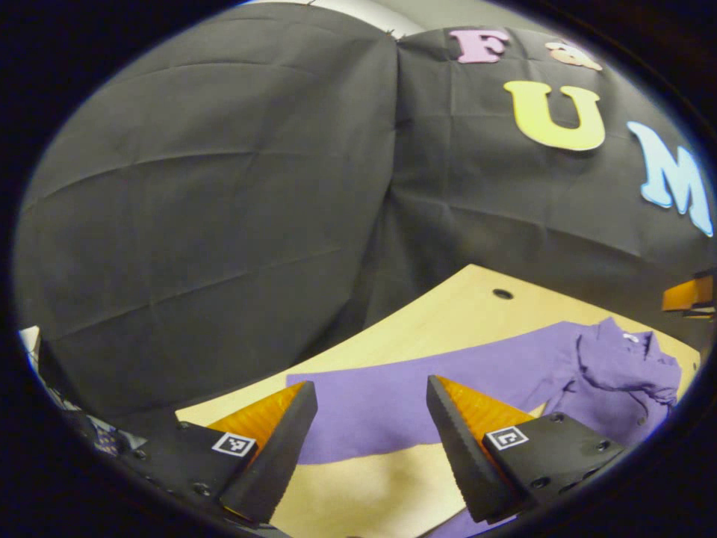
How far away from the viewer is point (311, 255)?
762mm

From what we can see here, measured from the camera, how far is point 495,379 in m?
0.230

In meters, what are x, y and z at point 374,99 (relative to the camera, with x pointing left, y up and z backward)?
(-0.055, 0.761, -0.717)

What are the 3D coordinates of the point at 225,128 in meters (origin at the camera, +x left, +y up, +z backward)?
(0.347, 0.415, -0.444)

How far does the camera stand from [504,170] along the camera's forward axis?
59.1 centimetres

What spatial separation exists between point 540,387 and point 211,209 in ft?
2.475

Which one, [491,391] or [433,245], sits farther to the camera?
[433,245]

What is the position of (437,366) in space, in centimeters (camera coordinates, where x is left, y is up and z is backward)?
(-9.8, -13.8, -26.4)

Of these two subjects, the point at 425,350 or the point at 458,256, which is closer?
the point at 425,350

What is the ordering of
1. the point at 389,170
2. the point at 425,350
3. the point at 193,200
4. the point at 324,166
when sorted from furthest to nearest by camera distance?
the point at 389,170, the point at 324,166, the point at 193,200, the point at 425,350

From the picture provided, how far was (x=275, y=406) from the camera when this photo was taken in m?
0.104

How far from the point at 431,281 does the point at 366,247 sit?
29.9cm

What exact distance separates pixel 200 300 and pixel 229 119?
55.7 centimetres

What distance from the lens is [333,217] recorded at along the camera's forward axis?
2.550ft

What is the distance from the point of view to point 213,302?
0.568 metres

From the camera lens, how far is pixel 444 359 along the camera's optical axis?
10.87 inches

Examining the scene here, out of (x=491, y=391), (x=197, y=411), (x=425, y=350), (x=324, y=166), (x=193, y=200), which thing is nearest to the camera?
(x=197, y=411)

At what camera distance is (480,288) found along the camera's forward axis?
0.484 meters

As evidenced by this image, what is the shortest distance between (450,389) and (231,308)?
65.1cm

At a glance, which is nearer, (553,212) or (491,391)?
(491,391)

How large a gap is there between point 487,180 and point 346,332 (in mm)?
859

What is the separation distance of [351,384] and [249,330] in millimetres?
543

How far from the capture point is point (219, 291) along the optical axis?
0.575m
